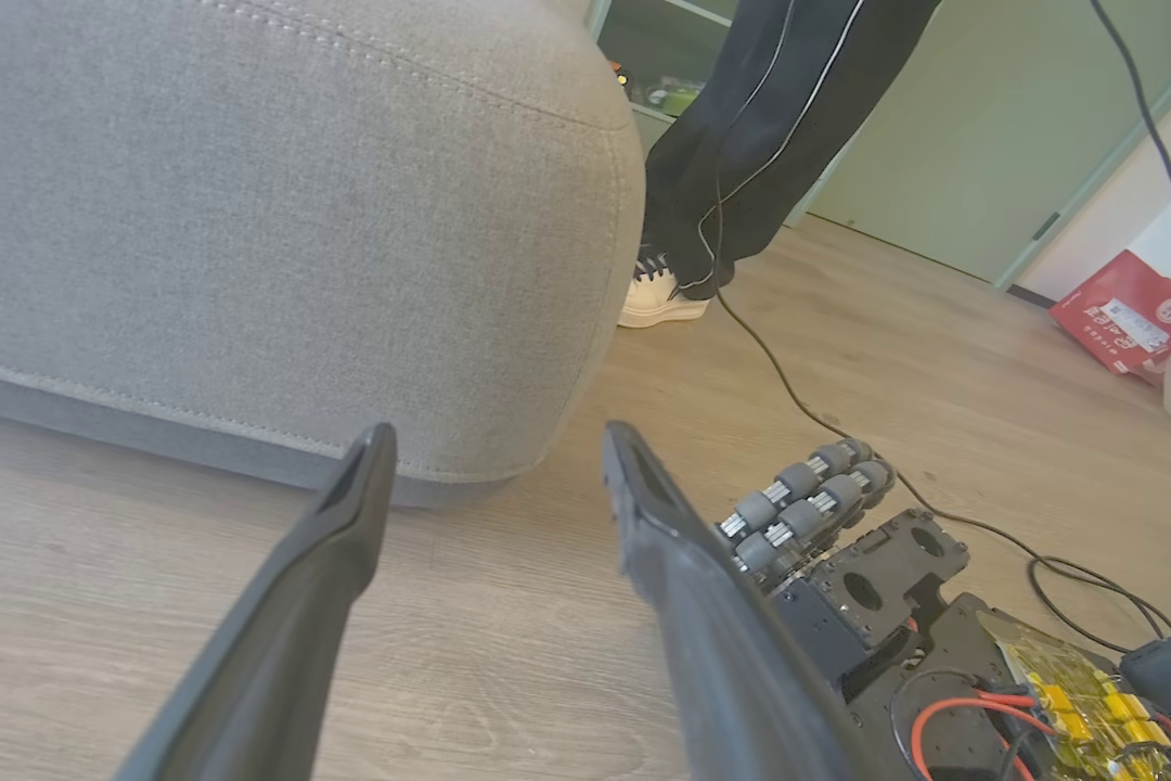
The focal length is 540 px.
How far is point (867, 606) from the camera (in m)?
0.320
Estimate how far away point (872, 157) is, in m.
1.829
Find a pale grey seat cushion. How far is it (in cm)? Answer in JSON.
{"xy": [240, 220], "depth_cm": 23.8}
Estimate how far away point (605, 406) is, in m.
0.674
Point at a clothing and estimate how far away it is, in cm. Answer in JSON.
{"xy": [813, 55], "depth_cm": 62.8}
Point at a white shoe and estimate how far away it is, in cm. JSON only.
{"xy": [654, 305], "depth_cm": 87.0}
